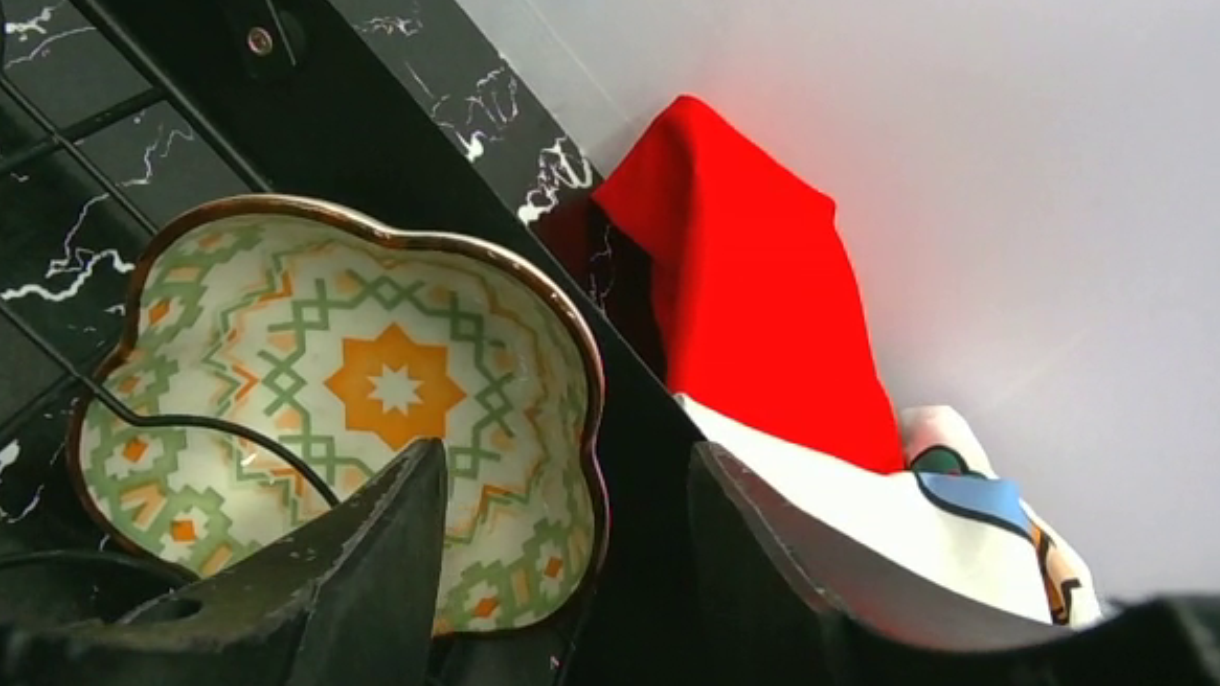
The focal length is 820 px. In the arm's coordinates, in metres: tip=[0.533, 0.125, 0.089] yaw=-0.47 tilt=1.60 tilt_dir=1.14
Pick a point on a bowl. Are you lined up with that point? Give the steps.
Bowl: at (350, 337)
Going straight down, the gripper lands at: (565, 458)
Error right in the picture ≈ -0.035 m
Error up in the picture ≈ 0.020 m
Picture right, in the arm's axes = (cos(yaw), sin(yaw)) = (cos(-0.47), sin(-0.47)) = (0.892, -0.453)
Picture up, in the arm's axes = (-sin(yaw), cos(yaw)) = (0.453, 0.892)
Move = error right × picture right + error up × picture up = -0.035 × (0.892, -0.453) + 0.020 × (0.453, 0.892) = (-0.022, 0.034) m
Target = tip + move = (0.533, 0.125) + (-0.022, 0.034) = (0.511, 0.159) m
Distance to move = √((-0.022)² + 0.034²) = 0.040 m
Lined up (within 0.02 m)? 0.040 ≥ 0.02, so no
